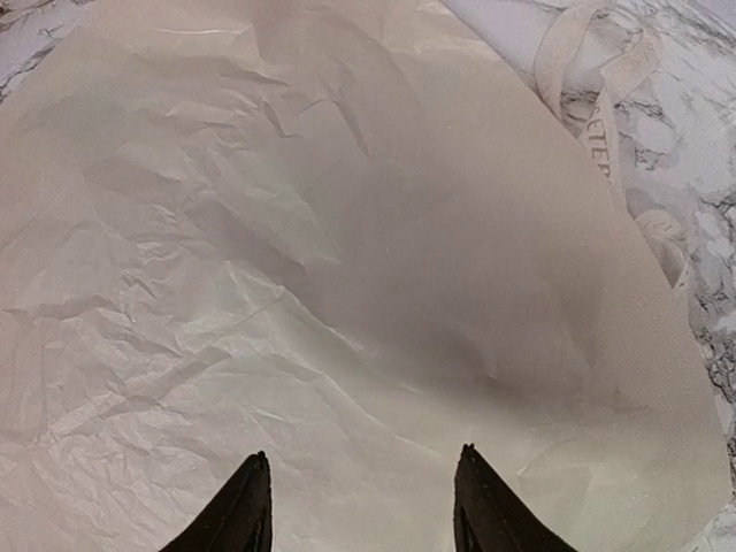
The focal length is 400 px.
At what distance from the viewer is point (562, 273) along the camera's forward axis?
185mm

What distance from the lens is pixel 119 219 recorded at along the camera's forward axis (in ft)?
0.644

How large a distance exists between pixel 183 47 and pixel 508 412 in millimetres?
287

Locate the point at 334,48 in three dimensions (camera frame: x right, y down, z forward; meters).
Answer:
(-0.014, -0.132, 0.208)

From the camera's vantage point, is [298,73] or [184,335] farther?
[298,73]

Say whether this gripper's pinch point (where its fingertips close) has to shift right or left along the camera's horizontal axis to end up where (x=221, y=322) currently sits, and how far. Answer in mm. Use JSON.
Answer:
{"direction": "left", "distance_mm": 68}

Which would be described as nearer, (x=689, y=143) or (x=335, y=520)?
(x=335, y=520)

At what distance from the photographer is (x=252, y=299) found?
0.615ft

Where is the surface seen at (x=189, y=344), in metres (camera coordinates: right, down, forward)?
(-0.085, 0.036, 0.185)

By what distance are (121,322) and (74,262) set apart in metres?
0.052

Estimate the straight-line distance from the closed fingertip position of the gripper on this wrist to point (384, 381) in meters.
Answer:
0.088

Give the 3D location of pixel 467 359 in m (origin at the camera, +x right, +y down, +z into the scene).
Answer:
(0.052, 0.041, 0.181)

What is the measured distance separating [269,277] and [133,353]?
0.283 feet

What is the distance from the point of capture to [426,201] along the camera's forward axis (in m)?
0.193

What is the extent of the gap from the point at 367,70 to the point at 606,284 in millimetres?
177

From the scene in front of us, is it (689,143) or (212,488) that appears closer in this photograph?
(212,488)

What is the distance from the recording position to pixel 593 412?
174mm

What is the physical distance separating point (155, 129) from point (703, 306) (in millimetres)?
350

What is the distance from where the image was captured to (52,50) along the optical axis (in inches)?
8.79

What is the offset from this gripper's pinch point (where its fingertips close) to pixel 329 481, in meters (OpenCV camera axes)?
(-0.015, 0.049, 0.080)

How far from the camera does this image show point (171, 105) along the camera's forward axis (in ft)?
0.677

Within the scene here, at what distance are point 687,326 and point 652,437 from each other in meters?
0.069

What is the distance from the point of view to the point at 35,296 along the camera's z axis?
192mm

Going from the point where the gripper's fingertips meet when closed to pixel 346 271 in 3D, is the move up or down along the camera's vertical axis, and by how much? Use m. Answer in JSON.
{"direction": "up", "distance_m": 0.052}

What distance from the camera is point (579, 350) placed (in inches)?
7.07
